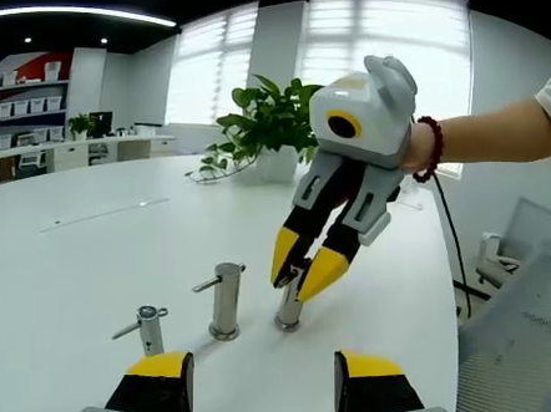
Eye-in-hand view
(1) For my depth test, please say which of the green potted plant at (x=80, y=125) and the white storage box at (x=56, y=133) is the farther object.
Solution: white storage box
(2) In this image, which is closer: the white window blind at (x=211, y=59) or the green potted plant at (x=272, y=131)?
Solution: green potted plant
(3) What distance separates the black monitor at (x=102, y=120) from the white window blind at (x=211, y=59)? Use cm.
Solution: 173.2
